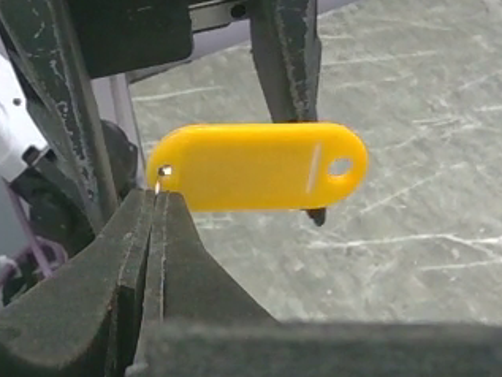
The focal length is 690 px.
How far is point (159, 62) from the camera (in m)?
0.234
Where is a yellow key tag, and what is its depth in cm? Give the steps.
Pixel: (241, 167)
Opposite edges: (149, 168), (366, 164)
Size in the image = √((366 − 149)² + (168 − 164)²) = 217 px
True size ≈ 4.8 cm
Distance = focal length × true size ÷ size in the image = 690 × 4.8 ÷ 217 = 15.3 cm
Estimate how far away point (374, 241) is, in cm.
54.4
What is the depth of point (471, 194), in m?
0.552
